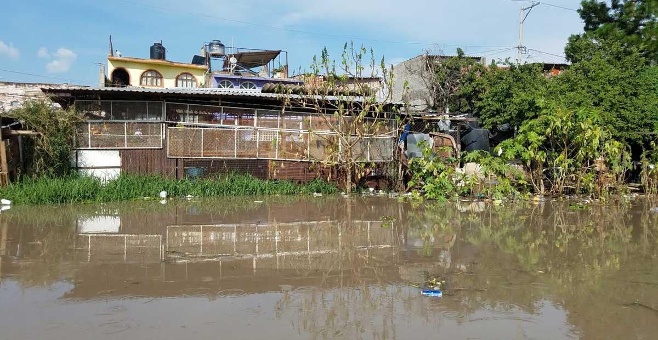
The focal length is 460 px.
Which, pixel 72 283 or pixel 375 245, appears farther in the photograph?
pixel 375 245

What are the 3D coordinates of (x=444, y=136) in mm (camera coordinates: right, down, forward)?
(3345, -961, 13211)

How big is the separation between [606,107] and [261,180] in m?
9.51

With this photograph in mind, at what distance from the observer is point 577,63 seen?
1374cm

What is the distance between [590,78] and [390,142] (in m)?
5.97

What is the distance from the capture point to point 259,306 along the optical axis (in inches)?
159

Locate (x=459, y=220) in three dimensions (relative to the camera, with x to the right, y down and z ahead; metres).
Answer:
(2.38, 0.92, 8.30)

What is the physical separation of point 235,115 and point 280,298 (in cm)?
841

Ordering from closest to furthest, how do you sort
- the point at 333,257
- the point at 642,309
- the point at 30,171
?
1. the point at 642,309
2. the point at 333,257
3. the point at 30,171

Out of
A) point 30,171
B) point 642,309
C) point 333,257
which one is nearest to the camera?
point 642,309

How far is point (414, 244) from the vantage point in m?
6.43

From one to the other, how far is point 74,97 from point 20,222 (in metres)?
4.60

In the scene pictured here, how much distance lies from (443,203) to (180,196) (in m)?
6.16

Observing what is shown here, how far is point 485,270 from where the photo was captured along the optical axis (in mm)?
5180

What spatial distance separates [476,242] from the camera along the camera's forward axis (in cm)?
661

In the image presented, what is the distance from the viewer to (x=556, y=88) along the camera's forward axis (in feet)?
43.0

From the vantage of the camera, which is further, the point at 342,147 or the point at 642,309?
the point at 342,147

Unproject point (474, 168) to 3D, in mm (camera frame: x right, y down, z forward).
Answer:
(4029, -53, 12617)

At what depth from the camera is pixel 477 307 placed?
4.03m

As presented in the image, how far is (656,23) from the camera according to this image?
54.0 feet

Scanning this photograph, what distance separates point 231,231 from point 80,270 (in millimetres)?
2452

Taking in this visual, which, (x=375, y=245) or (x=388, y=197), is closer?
(x=375, y=245)

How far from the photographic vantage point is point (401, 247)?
6.26 metres
